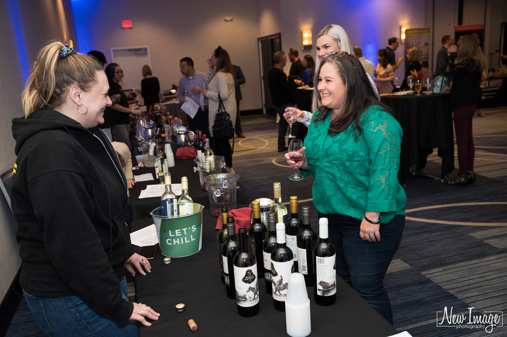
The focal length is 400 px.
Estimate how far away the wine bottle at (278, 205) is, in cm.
142.9
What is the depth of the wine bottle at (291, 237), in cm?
136.5
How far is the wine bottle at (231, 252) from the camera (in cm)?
128.0
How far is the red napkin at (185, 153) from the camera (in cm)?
358.6
